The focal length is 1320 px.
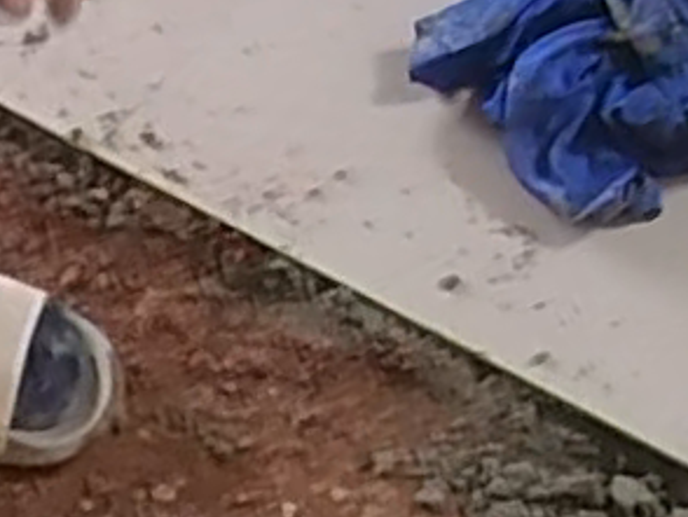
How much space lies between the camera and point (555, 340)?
0.855 metres

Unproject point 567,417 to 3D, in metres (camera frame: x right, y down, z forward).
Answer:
(0.142, 0.101, 0.834)

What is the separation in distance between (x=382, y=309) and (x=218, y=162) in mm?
168

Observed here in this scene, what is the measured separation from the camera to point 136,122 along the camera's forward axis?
0.956 m

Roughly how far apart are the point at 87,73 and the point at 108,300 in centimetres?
17.3

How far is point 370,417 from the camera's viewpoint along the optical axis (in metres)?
0.861

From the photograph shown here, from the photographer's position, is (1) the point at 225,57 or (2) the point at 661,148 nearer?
(2) the point at 661,148

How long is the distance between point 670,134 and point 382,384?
0.259 metres

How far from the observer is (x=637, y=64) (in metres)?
0.893

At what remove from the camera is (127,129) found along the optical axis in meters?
0.953

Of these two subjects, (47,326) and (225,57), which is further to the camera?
(225,57)

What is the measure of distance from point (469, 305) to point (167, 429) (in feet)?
0.695

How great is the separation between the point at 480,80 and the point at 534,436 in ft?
0.911

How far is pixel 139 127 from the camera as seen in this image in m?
0.954

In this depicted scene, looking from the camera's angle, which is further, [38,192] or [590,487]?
[38,192]

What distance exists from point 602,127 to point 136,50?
0.351m

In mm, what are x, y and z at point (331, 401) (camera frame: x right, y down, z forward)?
(-8, 93, 873)

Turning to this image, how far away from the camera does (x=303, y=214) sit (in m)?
0.919

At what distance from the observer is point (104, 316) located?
36.20 inches

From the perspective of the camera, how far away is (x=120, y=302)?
92.3cm

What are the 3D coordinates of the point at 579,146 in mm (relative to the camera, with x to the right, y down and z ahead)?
(164, -78, 904)
